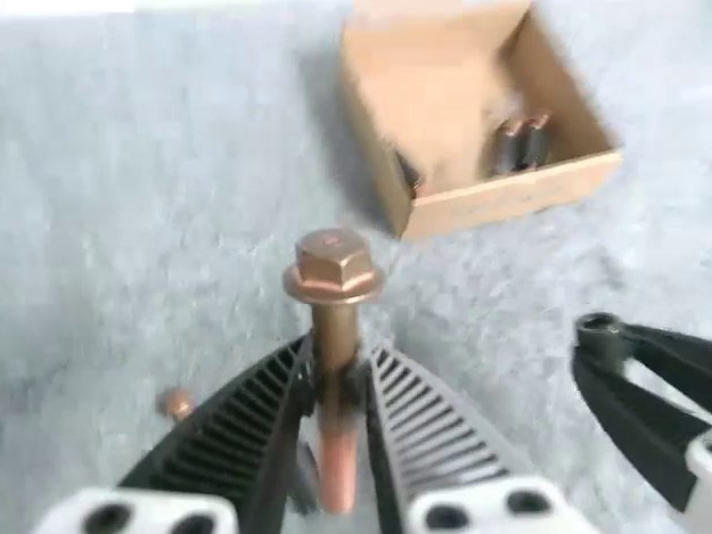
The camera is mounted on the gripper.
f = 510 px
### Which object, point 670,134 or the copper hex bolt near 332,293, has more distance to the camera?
point 670,134

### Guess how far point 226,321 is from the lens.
around 30.4 cm

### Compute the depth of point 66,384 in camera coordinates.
around 28.2 cm

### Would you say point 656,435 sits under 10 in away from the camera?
yes

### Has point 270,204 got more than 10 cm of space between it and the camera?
yes

